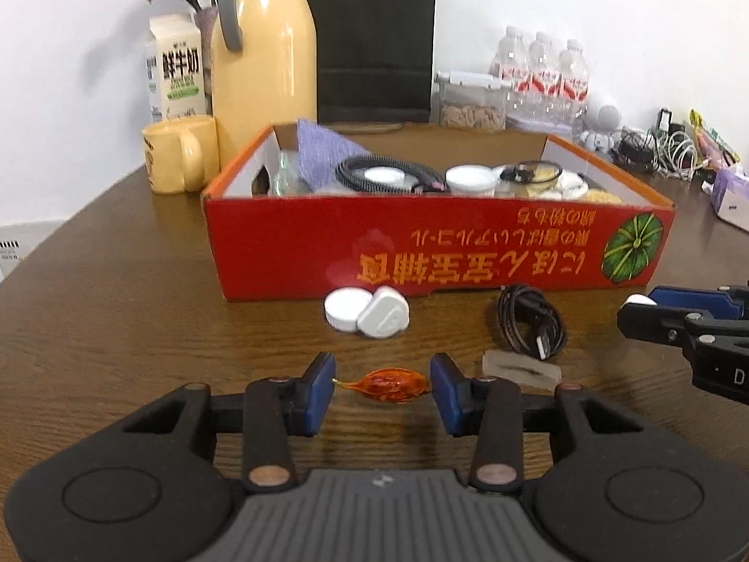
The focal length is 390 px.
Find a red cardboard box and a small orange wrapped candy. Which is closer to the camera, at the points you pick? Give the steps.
Red cardboard box: at (439, 252), depth ≈ 22.9 cm
Small orange wrapped candy: at (387, 385), depth ≈ 16.5 cm
Comparison: 16.5 < 22.9
Closer to the camera: small orange wrapped candy
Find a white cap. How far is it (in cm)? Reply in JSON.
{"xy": [345, 309], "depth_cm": 22.0}
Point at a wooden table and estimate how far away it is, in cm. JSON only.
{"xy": [101, 314], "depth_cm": 21.6}
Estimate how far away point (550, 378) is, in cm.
18.2
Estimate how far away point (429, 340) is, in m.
0.214
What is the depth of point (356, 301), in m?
0.225
